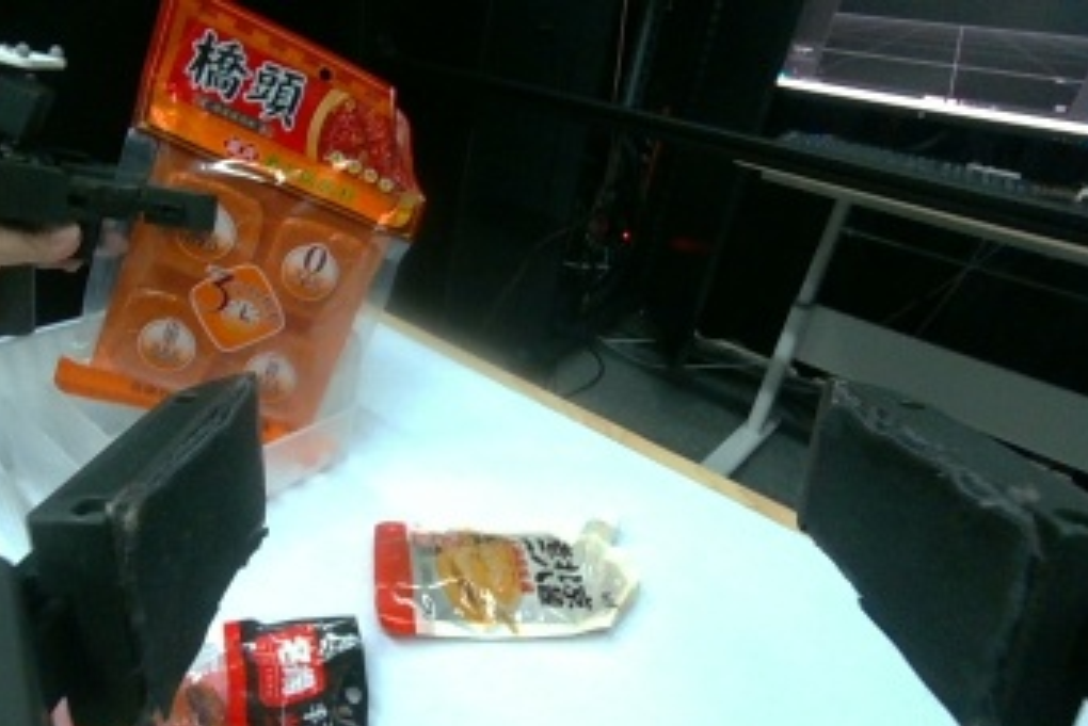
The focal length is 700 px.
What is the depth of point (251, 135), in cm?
42.1
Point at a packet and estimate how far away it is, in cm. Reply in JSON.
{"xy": [481, 583], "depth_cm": 40.1}
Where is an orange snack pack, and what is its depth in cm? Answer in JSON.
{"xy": [273, 132], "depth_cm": 42.6}
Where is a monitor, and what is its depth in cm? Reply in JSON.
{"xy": [1003, 62], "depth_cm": 127.3}
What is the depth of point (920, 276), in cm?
167.5
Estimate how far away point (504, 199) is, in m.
1.718
